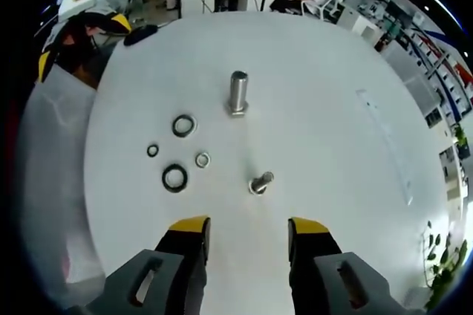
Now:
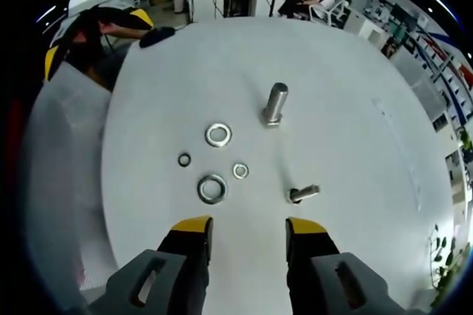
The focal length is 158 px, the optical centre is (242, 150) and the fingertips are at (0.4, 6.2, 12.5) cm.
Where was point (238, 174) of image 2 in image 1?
[200, 163]
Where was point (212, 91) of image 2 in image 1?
[183, 84]
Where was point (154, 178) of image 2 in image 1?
[126, 169]
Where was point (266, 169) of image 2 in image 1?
[228, 158]
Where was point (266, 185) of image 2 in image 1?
[228, 174]
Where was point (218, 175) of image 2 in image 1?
[182, 164]
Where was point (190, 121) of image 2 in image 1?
[160, 114]
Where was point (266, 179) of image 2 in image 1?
[228, 168]
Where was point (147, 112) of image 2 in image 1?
[124, 108]
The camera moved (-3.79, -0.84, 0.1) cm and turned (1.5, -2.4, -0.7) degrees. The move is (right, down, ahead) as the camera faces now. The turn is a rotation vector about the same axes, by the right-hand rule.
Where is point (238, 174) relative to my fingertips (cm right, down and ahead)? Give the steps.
In image 1: (200, 163)
Lens distortion: small
Corrected for the turn = (200, 163) rotated by (-1.5, 2.4, 0.7) degrees = (207, 167)
Parallax in x = 207 - 238 = -31 px
Pixels from centre = 207 - 242 = -35 px
Depth = (focal length * move right - pixels from centre * move ahead) / parallax = (158 * (-3.79) - (-35) * 0.1) / (-31) = (-598.82 - (-3.5)) / (-31) = -595.32 / (-31) = 19.2 cm
Right of the camera = (x - centre x) * depth / focal length = (238 - 242) * 19.2 / 158 = -0.5 cm
Down from the camera = (y - centre y) * depth / focal length = (174 - 150) * 19.2 / 158 = 2.9 cm
Offset = (right, down, depth) - fingertips = (-0.5, 2.9, 19.2) - (0.4, 6.2, 12.5) = (-0.9, -3.3, 6.7) cm
Between the fingers? no
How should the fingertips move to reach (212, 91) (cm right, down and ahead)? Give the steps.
In image 1: (183, 84)
Lens distortion: too large to triangulate
Estimated depth ~ 23.7 cm
Right of the camera ~ -4.8 cm
Down from the camera ~ -9.5 cm
Offset = (right, down, depth) - fingertips = (-4.8, -9.5, 23.7) - (0.4, 6.2, 12.5) = (-5.2, -15.7, 11.2) cm
Between the fingers? no
